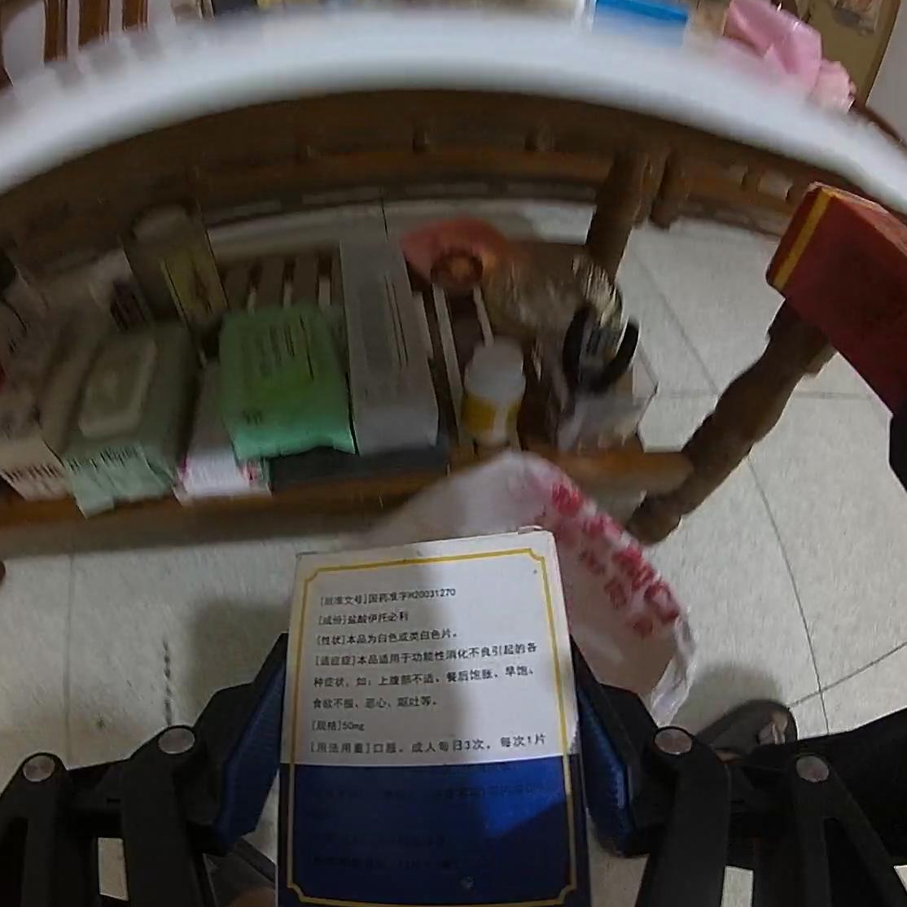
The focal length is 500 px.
will need to grip the white bottle at (491,394), how wide is it
A) 2.7in B) 1.8in
-> B) 1.8in
The table at (284,491) and the white bottle at (491,394): distance?
A) 1.0in B) 3.7in C) 1.9in D) 7.2in
-> D) 7.2in
Say the depth of the table at (284,491).
A) 9.0in B) 15.6in C) 5.2in D) 3.0in
-> B) 15.6in
